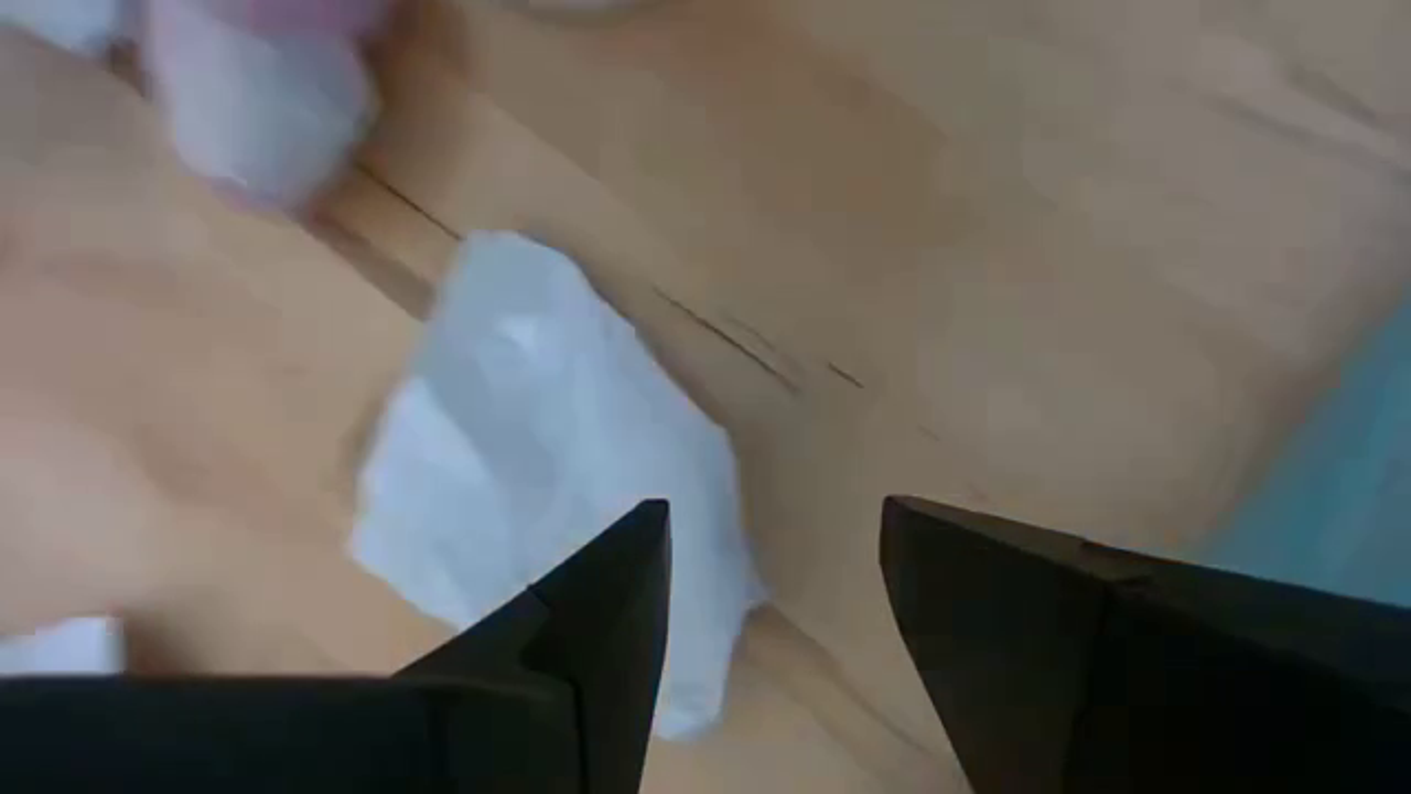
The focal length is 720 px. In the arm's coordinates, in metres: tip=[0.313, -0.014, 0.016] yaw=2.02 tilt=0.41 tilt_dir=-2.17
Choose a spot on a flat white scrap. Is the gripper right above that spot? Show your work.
Flat white scrap: at (541, 477)
Going straight down, the gripper lands at: (792, 501)
Error right in the image ≈ -0.048 m
Error up in the image ≈ 0.003 m
Image right, in the arm's axes = (cos(yaw), sin(yaw)) = (cos(2.02), sin(2.02)) = (-0.434, 0.901)
Image up, in the arm's axes = (-sin(yaw), cos(yaw)) = (-0.901, -0.434)
Move = error right * image right + error up * image up = -0.048 * (-0.434, 0.901) + 0.003 * (-0.901, -0.434) = (0.018, -0.045) m
Goal = tip + move = (0.313, -0.014) + (0.018, -0.045) = (0.331, -0.059) m
Distance to move = sqrt(0.018^2 + (-0.045)^2) = 0.048 m
Lined up (within 0.02 m)? 0.048 >= 0.02, so no
